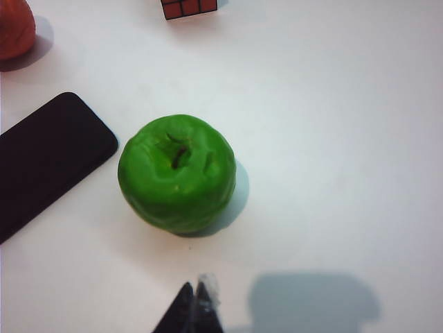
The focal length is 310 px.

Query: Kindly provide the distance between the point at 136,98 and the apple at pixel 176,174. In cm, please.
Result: 13.4 centimeters
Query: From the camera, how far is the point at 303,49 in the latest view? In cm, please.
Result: 31.5 centimeters
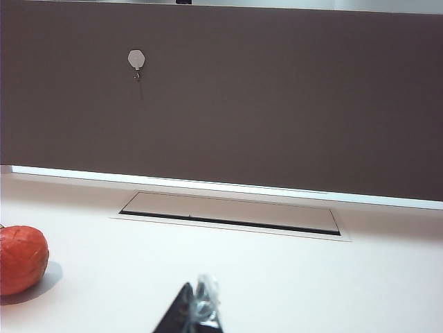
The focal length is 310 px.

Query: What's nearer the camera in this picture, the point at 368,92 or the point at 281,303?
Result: The point at 281,303
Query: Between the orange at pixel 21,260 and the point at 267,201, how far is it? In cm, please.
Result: 41.1 centimeters
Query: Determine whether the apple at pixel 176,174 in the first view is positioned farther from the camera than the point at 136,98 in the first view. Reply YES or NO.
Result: NO
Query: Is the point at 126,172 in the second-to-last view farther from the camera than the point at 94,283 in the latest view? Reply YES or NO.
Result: NO
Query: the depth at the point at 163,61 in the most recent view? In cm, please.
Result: 57.1 centimeters
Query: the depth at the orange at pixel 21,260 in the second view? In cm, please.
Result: 33.3 centimeters
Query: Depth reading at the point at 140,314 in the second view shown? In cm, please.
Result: 33.6 centimeters
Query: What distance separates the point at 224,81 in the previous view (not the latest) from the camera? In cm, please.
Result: 30.4 centimeters
